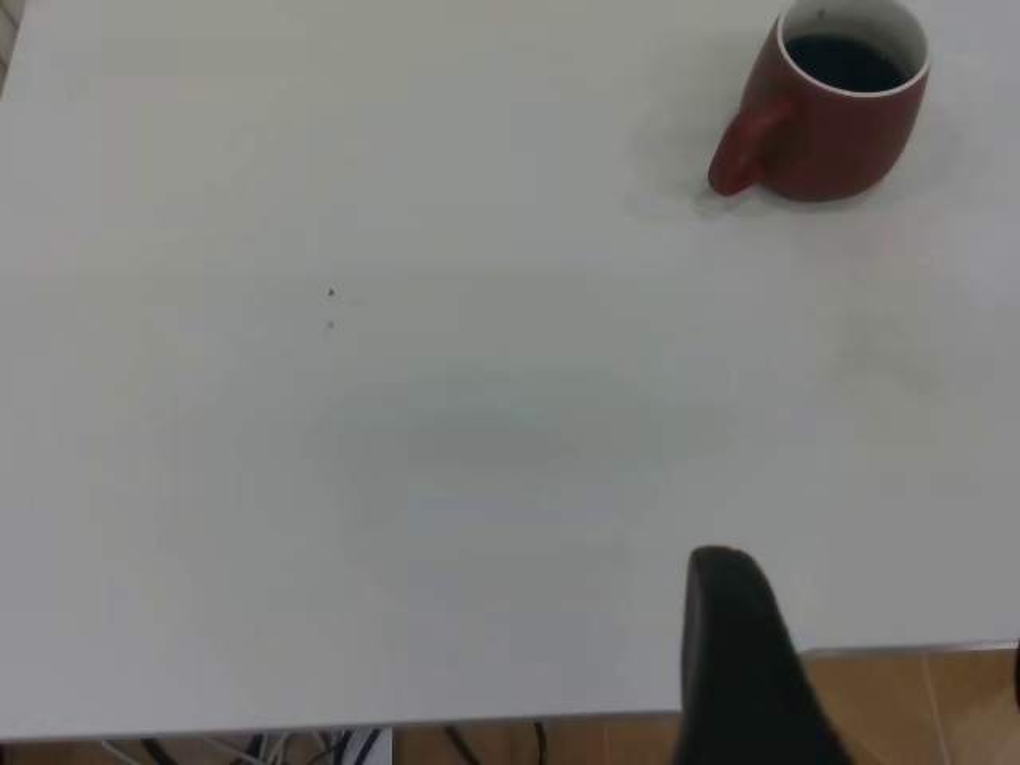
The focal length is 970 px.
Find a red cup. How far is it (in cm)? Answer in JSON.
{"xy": [837, 104], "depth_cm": 48.2}
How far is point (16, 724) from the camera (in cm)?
46.0
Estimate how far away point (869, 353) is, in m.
0.518
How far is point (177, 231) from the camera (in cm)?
56.9
